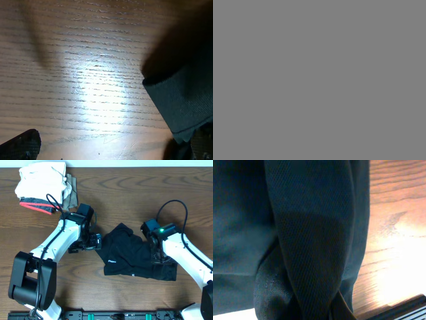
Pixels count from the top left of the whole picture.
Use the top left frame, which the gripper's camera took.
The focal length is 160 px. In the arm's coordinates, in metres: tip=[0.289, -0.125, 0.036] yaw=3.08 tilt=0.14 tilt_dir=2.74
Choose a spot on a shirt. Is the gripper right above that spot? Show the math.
Shirt: pixel (206, 79)
Spot straight below the gripper: (108, 92)
Gap right in the picture ~ 0.066 m
Gap up in the picture ~ 0.023 m
Picture right, in the arm's axes = (cos(yaw), sin(yaw)) = (cos(3.08), sin(3.08)) = (-0.998, 0.062)
Picture up, in the arm's axes = (-sin(yaw), cos(yaw)) = (-0.062, -0.998)
Move = gap right * picture right + gap up * picture up = 0.066 * (-0.998, 0.062) + 0.023 * (-0.062, -0.998) = (-0.067, -0.019) m
Goal = tip + move = (0.289, -0.125) + (-0.067, -0.019) = (0.222, -0.144) m
Length of the move = sqrt((-0.067)**2 + (-0.019)**2) = 0.070 m
Lined up (within 0.02 m)? 0.070 >= 0.02, so no
